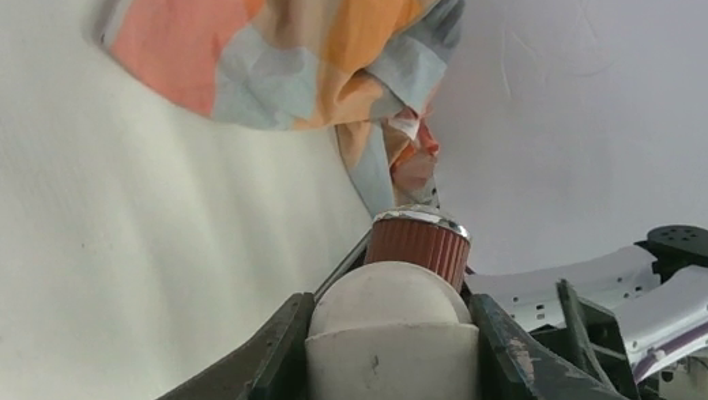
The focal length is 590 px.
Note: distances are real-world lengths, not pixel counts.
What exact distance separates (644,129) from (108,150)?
63.3 centimetres

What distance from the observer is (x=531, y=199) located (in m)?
0.842

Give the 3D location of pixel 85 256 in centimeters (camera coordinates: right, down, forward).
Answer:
(-16.7, 3.6, 37.9)

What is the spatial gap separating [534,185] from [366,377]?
77.3cm

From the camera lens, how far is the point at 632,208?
78.5cm

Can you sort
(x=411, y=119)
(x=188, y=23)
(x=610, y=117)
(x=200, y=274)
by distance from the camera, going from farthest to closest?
(x=610, y=117) > (x=411, y=119) > (x=200, y=274) > (x=188, y=23)

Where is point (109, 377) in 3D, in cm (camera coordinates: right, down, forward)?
(-15.8, 11.6, 39.0)

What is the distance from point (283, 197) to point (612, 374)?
352 mm

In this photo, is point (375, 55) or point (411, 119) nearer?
point (375, 55)

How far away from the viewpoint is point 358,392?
104 mm

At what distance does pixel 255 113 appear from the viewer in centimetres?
49.9

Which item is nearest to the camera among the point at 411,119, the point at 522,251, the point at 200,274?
the point at 200,274

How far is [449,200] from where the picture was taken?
0.902 m

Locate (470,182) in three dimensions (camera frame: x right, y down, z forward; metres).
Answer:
(0.176, -0.025, 0.871)

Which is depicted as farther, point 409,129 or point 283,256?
point 409,129

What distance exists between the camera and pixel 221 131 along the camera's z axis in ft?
1.611

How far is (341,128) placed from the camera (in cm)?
63.2

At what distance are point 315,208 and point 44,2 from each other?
31.3 cm

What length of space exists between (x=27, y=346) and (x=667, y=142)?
71.9cm

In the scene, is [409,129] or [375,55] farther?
[409,129]

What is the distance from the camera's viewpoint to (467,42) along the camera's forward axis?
2.555 ft

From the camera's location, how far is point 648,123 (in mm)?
727

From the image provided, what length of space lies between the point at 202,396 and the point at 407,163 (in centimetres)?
65.2
